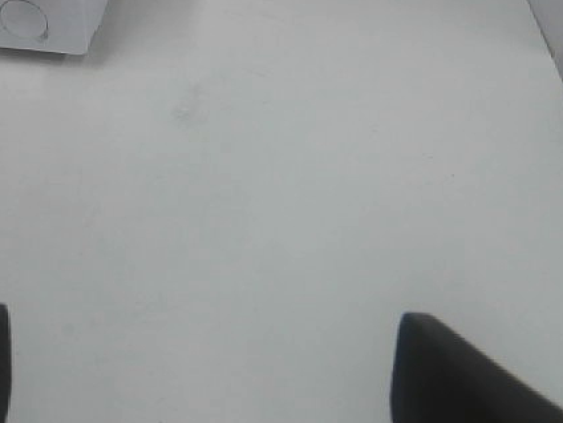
> Which way should the round button @ (21, 19) slide to reach the nearer side edge of the photo, right or left? Format: JSON
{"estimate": "left"}
> Facing the lens head-on, would the round button @ (21, 19) be off to your right or left? Format: JSON
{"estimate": "right"}
